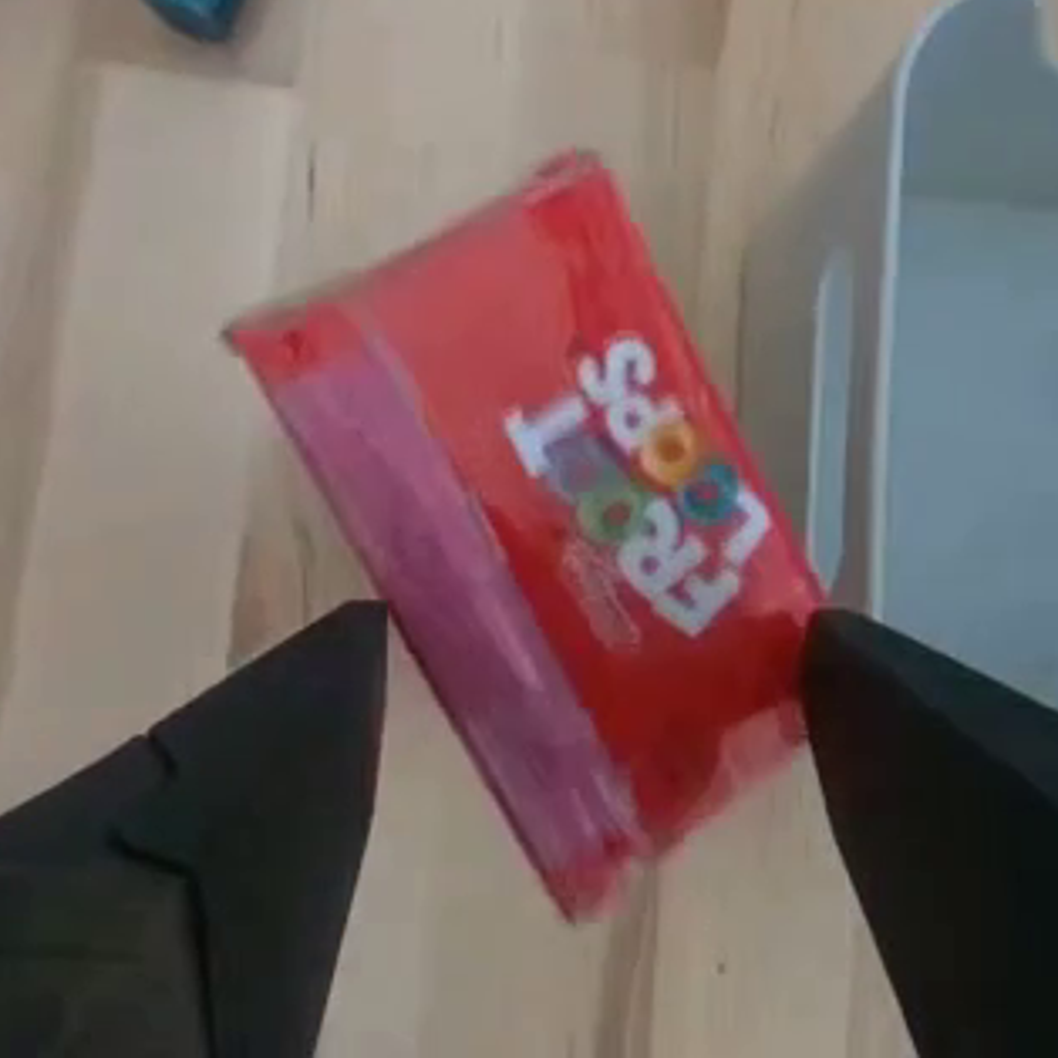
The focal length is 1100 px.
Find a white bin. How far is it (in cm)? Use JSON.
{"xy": [1036, 402], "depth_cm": 25.1}
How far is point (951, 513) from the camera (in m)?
0.246
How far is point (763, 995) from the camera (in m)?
0.232
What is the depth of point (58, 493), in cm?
22.0
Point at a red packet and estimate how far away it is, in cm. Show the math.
Location: (496, 399)
Opposite edges: (415, 251), (730, 793)
Size in pixels = √((730 − 415)² + (793 − 251)²) = 627 px
Actual size ≈ 6.2 cm
Distance = focal length × actual size ÷ size in pixels = 1100 × 6.2 ÷ 627 = 10.9 cm
